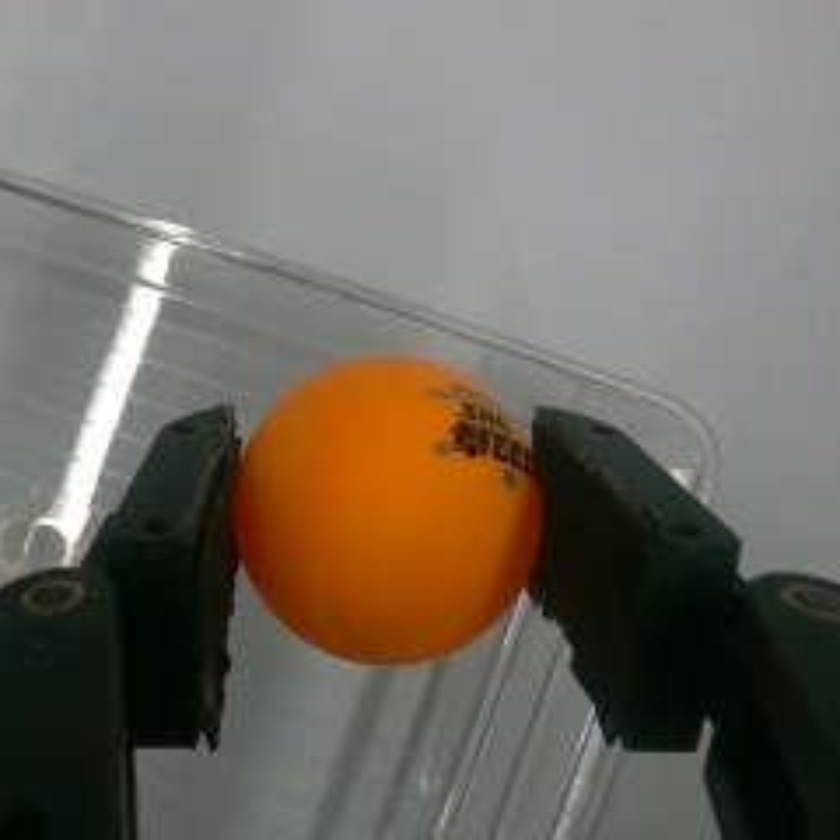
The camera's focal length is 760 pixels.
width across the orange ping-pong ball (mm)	34
